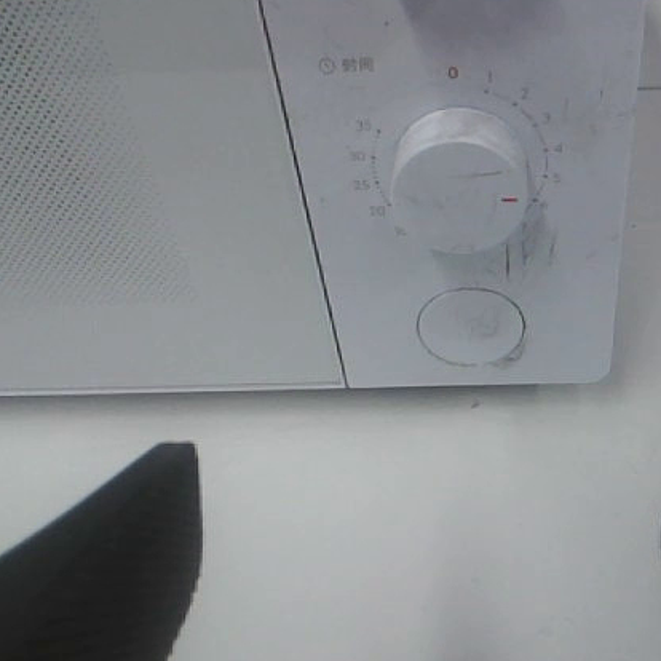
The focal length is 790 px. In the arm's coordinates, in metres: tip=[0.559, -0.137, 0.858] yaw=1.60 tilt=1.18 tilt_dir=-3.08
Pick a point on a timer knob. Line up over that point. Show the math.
Timer knob: at (457, 178)
Going straight down, the gripper lands: below the picture
Error right in the picture ≈ 0.007 m
Error up in the picture ≈ 0.102 m
Picture right, in the arm's axes = (cos(yaw), sin(yaw)) = (cos(1.60), sin(1.60)) = (-0.029, 1.000)
Picture up, in the arm's axes = (-sin(yaw), cos(yaw)) = (-1.000, -0.029)
Move = error right · picture right + error up · picture up = 0.007 · (-0.029, 1.000) + 0.102 · (-1.000, -0.029) = (-0.102, 0.004) m
Target = tip + move = (0.559, -0.137) + (-0.102, 0.004) = (0.457, -0.133) m
Distance to move = √((-0.102)² + 0.004²) = 0.102 m
Lined up before the move (within 0.02 m)? 0.102 ≥ 0.02, so no
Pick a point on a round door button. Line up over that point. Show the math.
Round door button: at (473, 326)
Going straight down, the gripper lands: below the picture
Error right in the picture ≈ 0.011 m
Error up in the picture ≈ 0.114 m
Picture right, in the arm's axes = (cos(yaw), sin(yaw)) = (cos(1.60), sin(1.60)) = (-0.029, 1.000)
Picture up, in the arm's axes = (-sin(yaw), cos(yaw)) = (-1.000, -0.029)
Move = error right · picture right + error up · picture up = 0.011 · (-0.029, 1.000) + 0.114 · (-1.000, -0.029) = (-0.114, 0.008) m
Target = tip + move = (0.559, -0.137) + (-0.114, 0.008) = (0.445, -0.129) m
Distance to move = √((-0.114)² + 0.008²) = 0.114 m
Lined up before the move (within 0.02 m)? 0.114 ≥ 0.02, so no
